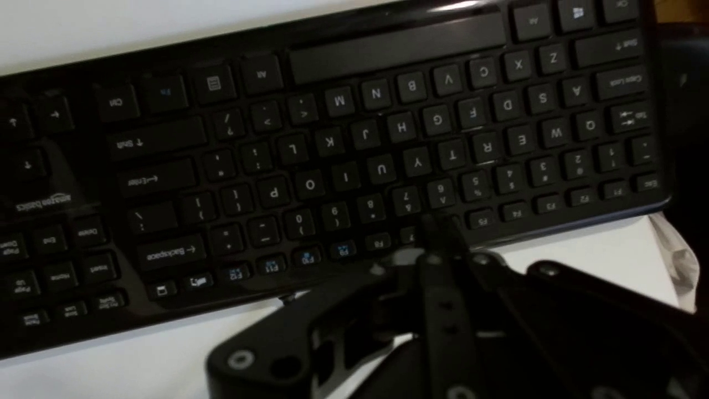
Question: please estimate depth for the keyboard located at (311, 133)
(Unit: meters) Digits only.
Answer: 0.209

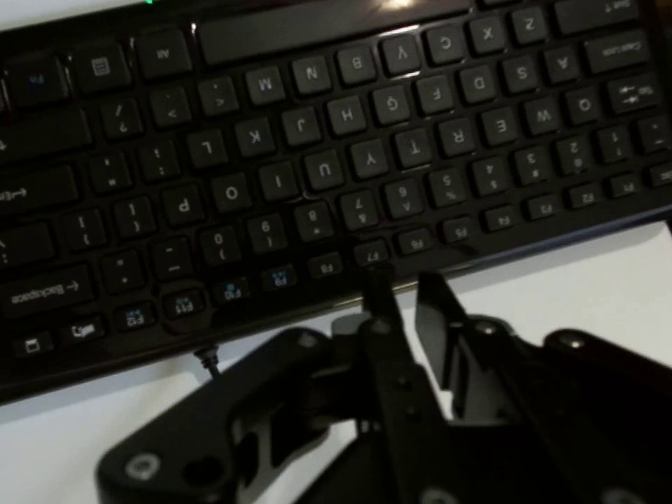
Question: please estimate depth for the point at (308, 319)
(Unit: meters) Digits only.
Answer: 0.208

